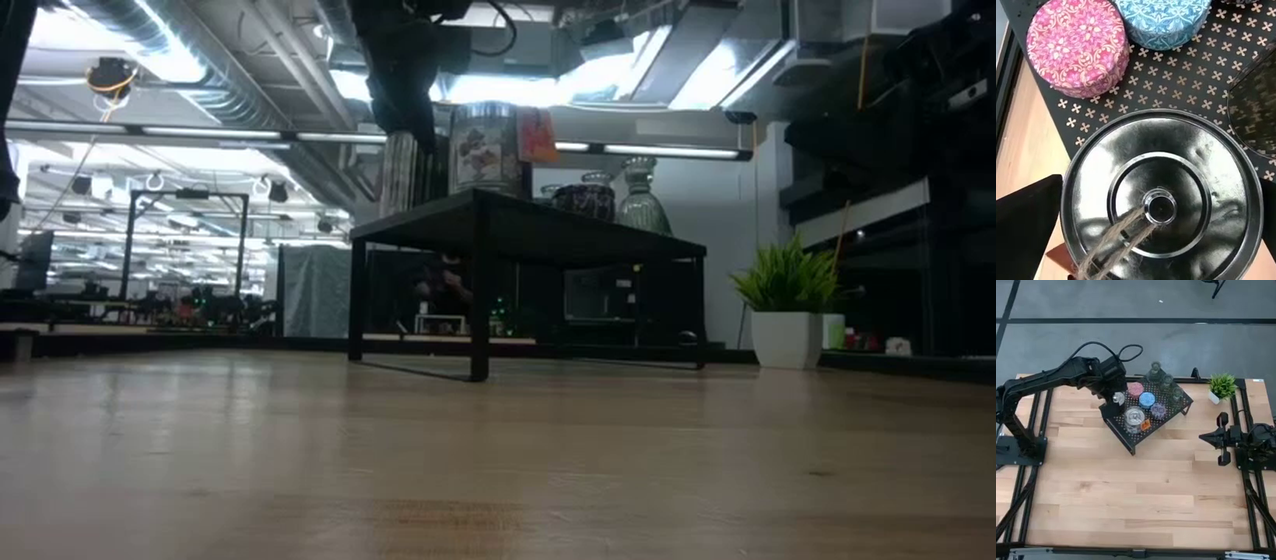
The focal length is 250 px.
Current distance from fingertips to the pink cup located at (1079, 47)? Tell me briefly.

96 millimetres in a straight line.

